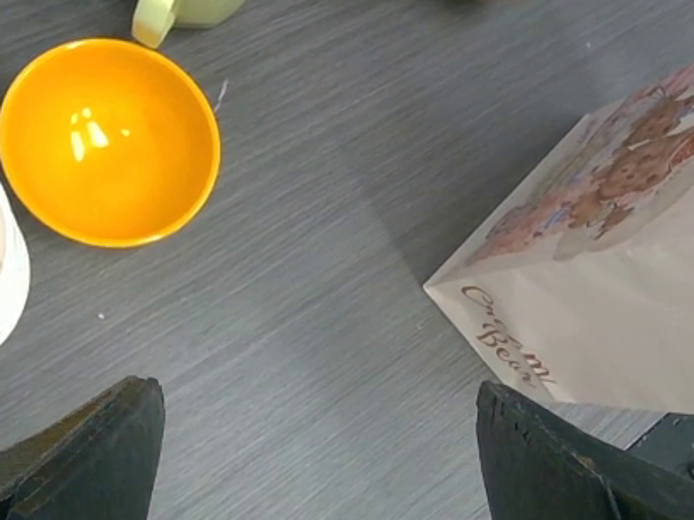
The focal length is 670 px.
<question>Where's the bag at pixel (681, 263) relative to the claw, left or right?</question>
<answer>right</answer>
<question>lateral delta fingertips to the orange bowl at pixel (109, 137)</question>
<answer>left by 12.2 cm</answer>
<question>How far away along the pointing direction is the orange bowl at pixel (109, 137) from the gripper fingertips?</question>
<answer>24.2 cm</answer>
